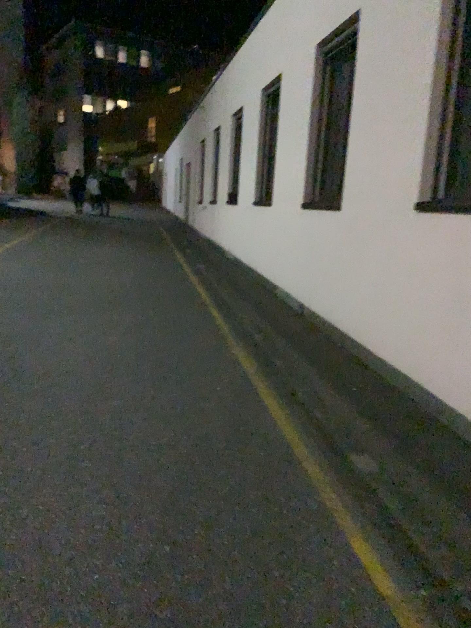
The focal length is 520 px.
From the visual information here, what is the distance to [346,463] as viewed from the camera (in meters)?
2.77

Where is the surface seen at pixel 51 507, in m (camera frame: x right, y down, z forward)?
(-0.76, 0.84, 2.18)

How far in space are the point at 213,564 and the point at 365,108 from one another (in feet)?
12.9

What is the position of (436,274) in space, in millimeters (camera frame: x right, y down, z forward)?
(1309, -209, 3383)

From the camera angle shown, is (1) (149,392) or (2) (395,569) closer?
(2) (395,569)

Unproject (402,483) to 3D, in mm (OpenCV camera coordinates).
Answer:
(833, 875, 2594)

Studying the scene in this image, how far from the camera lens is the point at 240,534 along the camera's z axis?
84.1 inches

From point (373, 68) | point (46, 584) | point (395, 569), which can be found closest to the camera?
point (46, 584)

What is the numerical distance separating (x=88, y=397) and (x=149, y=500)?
116 centimetres

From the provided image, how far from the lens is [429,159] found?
11.7 feet

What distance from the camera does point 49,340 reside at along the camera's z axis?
13.9ft

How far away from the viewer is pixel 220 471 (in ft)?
8.54

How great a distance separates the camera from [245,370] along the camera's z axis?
13.4 ft

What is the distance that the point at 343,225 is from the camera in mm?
4906

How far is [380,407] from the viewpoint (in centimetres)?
346

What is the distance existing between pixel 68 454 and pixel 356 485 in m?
1.43

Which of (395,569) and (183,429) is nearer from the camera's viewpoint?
(395,569)

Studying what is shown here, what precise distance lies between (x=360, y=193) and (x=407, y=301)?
4.10 ft

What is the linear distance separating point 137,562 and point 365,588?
2.76 feet

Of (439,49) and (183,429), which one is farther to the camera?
(439,49)

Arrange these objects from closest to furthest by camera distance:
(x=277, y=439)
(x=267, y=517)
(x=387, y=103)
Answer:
(x=267, y=517)
(x=277, y=439)
(x=387, y=103)

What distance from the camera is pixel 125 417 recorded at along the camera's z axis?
307cm

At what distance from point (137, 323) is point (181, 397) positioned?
1668 mm
